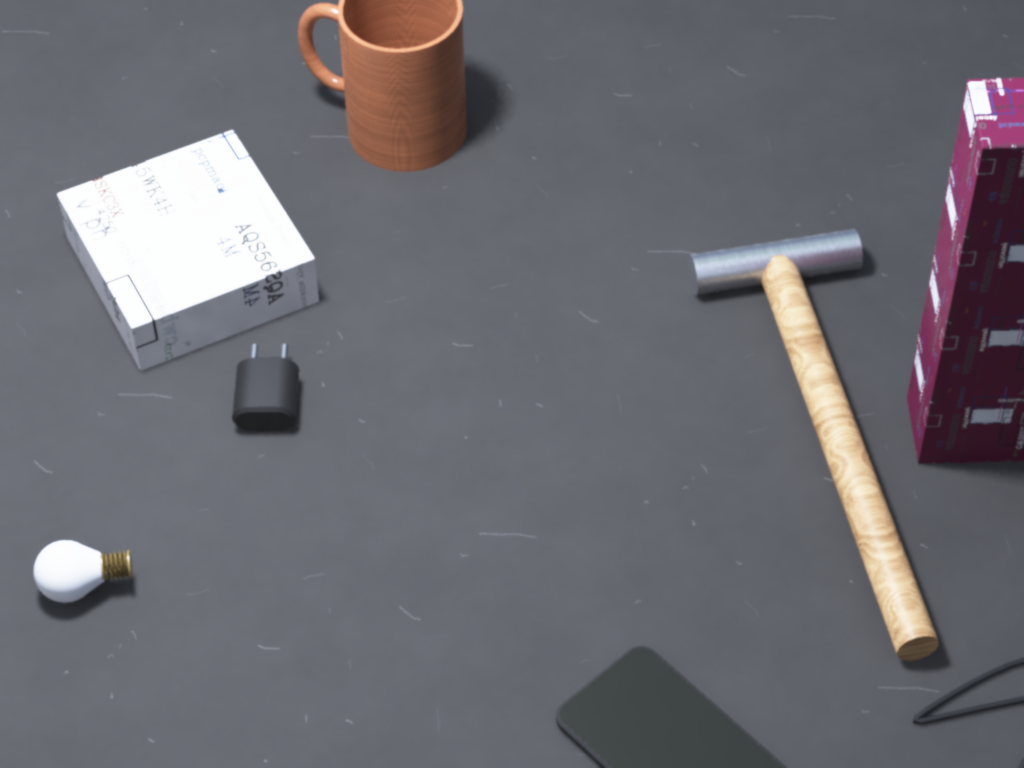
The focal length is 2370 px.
how far between the point at <674, 692> and the bulb at <77, 570>
[cm] Number only.
Answer:
35
I'm checking: the charger at <266, 392> further than 200 cm from the camera?
Answer:
nope
What distance separates the hammer at <829, 409> from the camera? [cm] Number only.
Answer:
144
Where along the depth axis is the box at <188, 249>, counting from the camera? [cm] Number only.
Answer:
151
Between the point at <722, 257> and the point at <716, 734>, which is nearer the lens?
Answer:
point at <716, 734>
Depth to the bulb at <77, 570>, please. [cm] Number only.
Answer:
137
Has the point at <690, 259> got more than 100 cm of space between it and the camera?
Answer:
yep
What distance separates the point at <827, 428> from the camera? [cm] Number only.
Answer:
144
